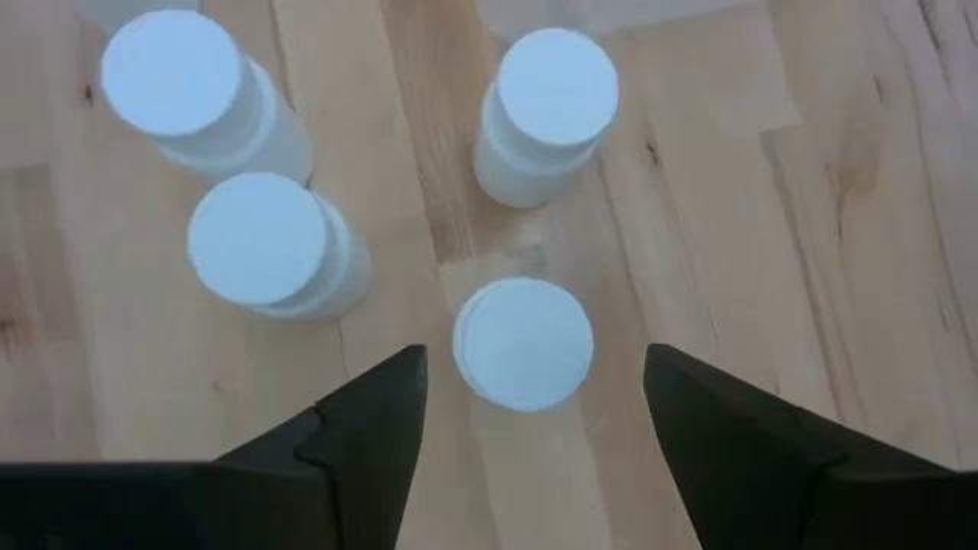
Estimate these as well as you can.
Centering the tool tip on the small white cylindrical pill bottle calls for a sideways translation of 0.002 m left.
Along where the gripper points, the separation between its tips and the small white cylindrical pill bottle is 0.023 m.
